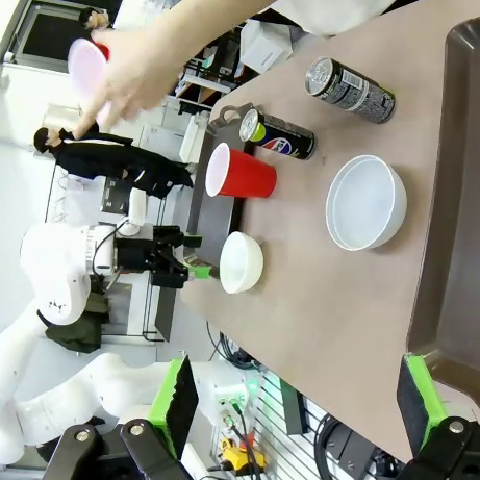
What width must the gripper clear to close on the red cup at pixel x=236, y=175?
(A) 7.5 cm (B) 5.0 cm (C) 3.3 cm
Answer:
(A) 7.5 cm
camera to the white bowl at pixel x=365, y=204 distance pls
(A) 493.6 cm (B) 47.1 cm (C) 103.0 cm (D) 225.5 cm
Answer:
(B) 47.1 cm
Next: overall length of the red cup at pixel x=236, y=175.
(A) 12.2 cm (B) 24.2 cm (C) 48.3 cm
Answer:
(A) 12.2 cm
Please report the distance between the lens and the red cup at pixel x=236, y=175.
(A) 101.1 cm (B) 61.4 cm (C) 166.4 cm (D) 273.9 cm
Answer:
(B) 61.4 cm
